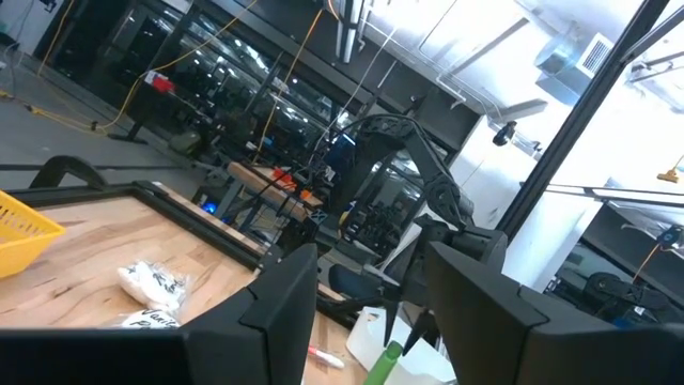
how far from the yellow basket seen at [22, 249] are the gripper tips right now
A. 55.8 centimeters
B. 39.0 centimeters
B.
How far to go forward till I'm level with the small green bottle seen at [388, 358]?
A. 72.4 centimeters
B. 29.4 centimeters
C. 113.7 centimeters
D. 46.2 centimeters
B.
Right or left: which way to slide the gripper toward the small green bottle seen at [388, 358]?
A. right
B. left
A.
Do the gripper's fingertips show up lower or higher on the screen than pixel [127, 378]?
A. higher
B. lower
A.
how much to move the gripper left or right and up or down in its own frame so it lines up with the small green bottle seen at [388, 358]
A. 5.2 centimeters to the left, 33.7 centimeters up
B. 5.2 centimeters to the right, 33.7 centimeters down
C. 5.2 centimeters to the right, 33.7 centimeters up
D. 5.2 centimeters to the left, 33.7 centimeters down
B.
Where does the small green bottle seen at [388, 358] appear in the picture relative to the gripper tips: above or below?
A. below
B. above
A.
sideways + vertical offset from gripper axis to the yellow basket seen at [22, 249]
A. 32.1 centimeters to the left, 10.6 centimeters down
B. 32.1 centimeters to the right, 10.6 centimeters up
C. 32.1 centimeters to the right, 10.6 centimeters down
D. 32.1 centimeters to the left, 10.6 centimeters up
A.
